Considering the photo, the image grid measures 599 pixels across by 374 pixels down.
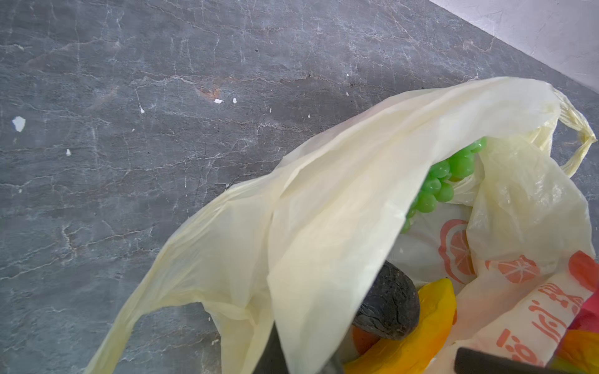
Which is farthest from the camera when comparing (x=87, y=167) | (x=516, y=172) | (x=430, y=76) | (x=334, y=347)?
(x=430, y=76)

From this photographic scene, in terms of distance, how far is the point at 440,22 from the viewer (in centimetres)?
33.3

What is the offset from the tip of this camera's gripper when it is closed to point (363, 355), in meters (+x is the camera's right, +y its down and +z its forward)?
(0.049, 0.074, 0.063)

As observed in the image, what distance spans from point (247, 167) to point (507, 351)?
8.76 inches

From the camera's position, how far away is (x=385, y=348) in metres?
0.157

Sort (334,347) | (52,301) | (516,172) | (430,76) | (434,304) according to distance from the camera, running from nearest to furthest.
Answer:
(334,347) < (52,301) < (434,304) < (516,172) < (430,76)

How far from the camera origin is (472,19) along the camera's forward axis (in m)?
0.370

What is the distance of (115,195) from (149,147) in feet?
0.130

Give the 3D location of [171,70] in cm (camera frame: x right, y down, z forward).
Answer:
(-11.2, -8.8, 18.4)

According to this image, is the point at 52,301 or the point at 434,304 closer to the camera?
the point at 52,301

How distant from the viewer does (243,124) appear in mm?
192

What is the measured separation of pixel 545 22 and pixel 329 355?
0.622m

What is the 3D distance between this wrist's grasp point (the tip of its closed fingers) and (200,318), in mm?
96

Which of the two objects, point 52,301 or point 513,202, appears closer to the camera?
point 52,301

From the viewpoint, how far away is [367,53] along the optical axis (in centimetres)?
26.3

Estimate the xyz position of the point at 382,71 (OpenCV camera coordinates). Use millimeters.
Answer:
(104, -125, 264)

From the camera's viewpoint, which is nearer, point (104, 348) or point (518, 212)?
point (104, 348)

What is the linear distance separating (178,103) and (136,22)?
80 millimetres

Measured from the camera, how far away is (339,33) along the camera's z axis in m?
0.258

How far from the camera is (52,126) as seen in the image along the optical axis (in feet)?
0.487

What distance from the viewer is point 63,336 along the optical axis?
12.6 cm

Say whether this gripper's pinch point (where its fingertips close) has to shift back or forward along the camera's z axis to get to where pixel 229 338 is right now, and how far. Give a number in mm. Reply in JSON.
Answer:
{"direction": "forward", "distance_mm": 48}

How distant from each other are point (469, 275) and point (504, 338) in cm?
8.8

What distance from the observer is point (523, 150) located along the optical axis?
194 millimetres

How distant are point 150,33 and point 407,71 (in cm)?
29.2

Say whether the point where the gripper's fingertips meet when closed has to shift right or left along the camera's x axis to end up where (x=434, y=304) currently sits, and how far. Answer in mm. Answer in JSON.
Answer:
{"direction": "right", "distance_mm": 115}

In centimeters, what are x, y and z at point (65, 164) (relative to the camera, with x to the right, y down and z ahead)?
(-16.2, -0.9, 14.6)
